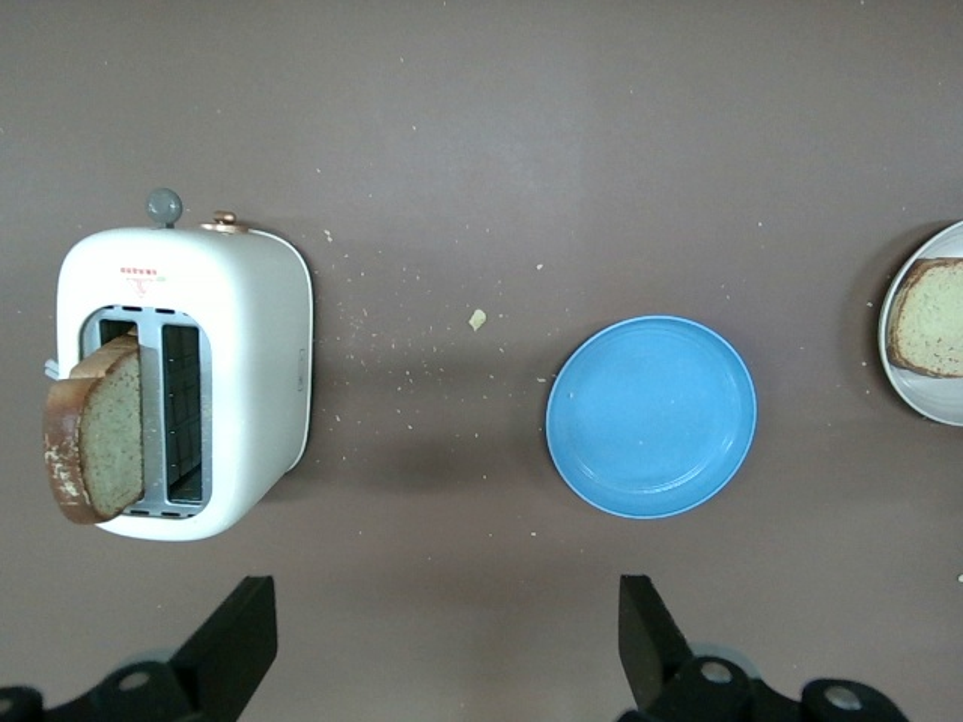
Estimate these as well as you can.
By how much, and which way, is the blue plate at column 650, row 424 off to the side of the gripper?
Right: 16.9 centimeters
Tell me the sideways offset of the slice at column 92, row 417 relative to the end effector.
Left: 22.7 centimeters
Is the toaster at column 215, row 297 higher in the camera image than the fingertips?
Yes
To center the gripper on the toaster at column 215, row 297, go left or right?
Left
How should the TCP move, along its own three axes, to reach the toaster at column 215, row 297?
Left: 17.0 centimeters, up: 8.9 centimeters, forward: 22.8 centimeters
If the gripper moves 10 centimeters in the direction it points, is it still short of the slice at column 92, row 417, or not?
Yes
